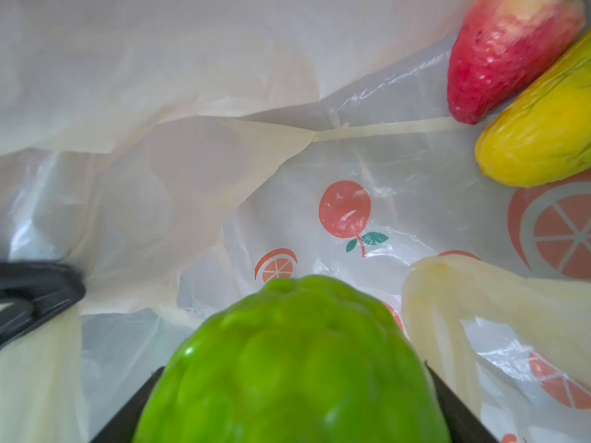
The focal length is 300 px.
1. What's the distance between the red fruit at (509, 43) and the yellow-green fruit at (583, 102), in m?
Close to 0.042 metres.
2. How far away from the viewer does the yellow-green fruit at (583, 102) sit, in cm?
Maybe 13.6 centimetres.
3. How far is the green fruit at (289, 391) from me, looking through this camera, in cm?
It's 5.9 centimetres away.
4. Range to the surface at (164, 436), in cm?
6.2 centimetres or so.
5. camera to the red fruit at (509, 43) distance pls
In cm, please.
Looks like 14.5 centimetres.
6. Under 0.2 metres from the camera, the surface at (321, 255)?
No.
